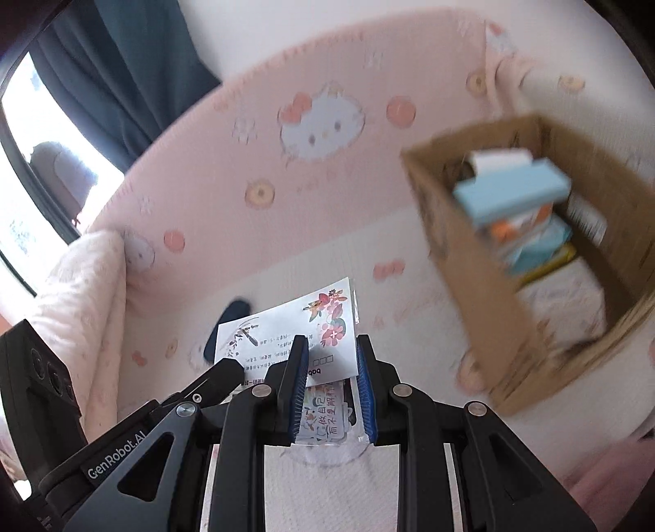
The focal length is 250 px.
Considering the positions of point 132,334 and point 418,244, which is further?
point 132,334

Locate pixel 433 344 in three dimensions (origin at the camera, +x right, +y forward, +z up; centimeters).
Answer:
(14.0, 31.2, -9.1)

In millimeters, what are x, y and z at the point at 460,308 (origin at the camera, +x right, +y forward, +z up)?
(157, 274, -38)

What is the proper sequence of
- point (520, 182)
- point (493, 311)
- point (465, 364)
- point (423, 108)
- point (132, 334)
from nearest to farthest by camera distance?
1. point (493, 311)
2. point (520, 182)
3. point (465, 364)
4. point (423, 108)
5. point (132, 334)

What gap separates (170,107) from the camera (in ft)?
1.389

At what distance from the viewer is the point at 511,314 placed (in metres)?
0.118

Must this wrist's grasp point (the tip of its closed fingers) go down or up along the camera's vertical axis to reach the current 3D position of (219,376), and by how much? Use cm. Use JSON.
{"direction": "down", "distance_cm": 2.3}

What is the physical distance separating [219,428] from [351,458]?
273mm

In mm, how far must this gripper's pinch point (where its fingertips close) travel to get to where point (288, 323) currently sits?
32

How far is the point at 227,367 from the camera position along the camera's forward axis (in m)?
0.139

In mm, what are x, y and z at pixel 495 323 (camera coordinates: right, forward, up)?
(121, 153, -34)

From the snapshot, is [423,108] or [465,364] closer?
[465,364]

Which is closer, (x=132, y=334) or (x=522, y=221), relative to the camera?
(x=522, y=221)

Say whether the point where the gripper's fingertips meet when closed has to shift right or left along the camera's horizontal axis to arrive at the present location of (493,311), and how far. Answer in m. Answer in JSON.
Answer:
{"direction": "right", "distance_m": 0.115}

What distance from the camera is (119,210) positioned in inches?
19.27

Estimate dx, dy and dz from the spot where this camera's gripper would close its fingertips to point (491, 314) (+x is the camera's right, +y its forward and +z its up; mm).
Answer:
(118, 28, 9)

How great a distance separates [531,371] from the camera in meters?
0.099

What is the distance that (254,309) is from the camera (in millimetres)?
524

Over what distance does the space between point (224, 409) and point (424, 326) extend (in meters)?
0.314

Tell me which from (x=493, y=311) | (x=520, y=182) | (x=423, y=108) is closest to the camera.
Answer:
(x=493, y=311)

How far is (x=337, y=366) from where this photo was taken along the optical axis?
4.67 inches

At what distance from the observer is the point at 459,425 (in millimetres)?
61

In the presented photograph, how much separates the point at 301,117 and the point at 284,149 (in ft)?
0.255

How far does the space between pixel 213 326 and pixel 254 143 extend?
0.426m

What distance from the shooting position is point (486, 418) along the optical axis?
0.185 ft

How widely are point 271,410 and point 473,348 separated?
276 mm

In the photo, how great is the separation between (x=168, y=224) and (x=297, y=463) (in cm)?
60.0
